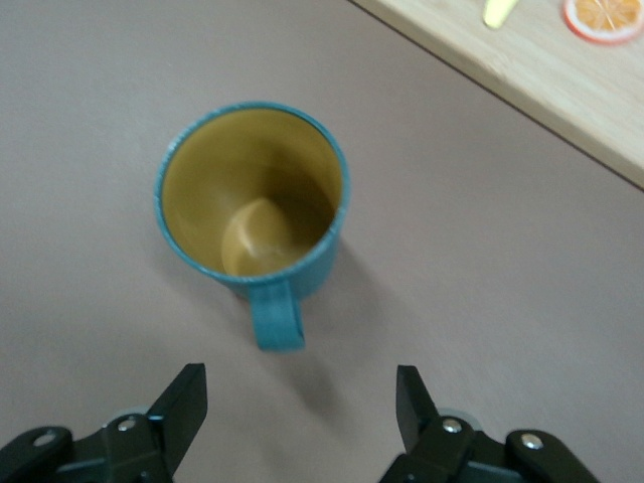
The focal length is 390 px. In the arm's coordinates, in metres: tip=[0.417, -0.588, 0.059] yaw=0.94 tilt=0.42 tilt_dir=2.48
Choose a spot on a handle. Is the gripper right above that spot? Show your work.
Handle: pixel (274, 304)
Where the gripper would land: (307, 389)
Error right in the picture ≈ -0.010 m
Error up in the picture ≈ 0.035 m
Picture right, in the arm's axes = (cos(yaw), sin(yaw)) = (cos(0.94), sin(0.94)) = (0.590, 0.808)
Picture up, in the arm's axes = (-sin(yaw), cos(yaw)) = (-0.808, 0.590)
Move = error right × picture right + error up × picture up = -0.010 × (0.590, 0.808) + 0.035 × (-0.808, 0.590) = (-0.034, 0.013) m
Goal = tip + move = (0.417, -0.588) + (-0.034, 0.013) = (0.383, -0.575) m
Distance to move = √((-0.034)² + 0.013²) = 0.036 m
Lined up (within 0.02 m)? 0.036 ≥ 0.02, so no
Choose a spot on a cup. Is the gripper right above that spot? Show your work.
Cup: pixel (252, 190)
Where the gripper would land: (307, 389)
Error right in the picture ≈ -0.034 m
Error up in the picture ≈ 0.118 m
Picture right, in the arm's axes = (cos(yaw), sin(yaw)) = (cos(0.94), sin(0.94)) = (0.590, 0.808)
Picture up, in the arm's axes = (-sin(yaw), cos(yaw)) = (-0.808, 0.590)
Move = error right × picture right + error up × picture up = -0.034 × (0.590, 0.808) + 0.118 × (-0.808, 0.590) = (-0.115, 0.042) m
Goal = tip + move = (0.417, -0.588) + (-0.115, 0.042) = (0.302, -0.546) m
Distance to move = √((-0.115)² + 0.042²) = 0.122 m
Lined up (within 0.02 m)? 0.122 ≥ 0.02, so no
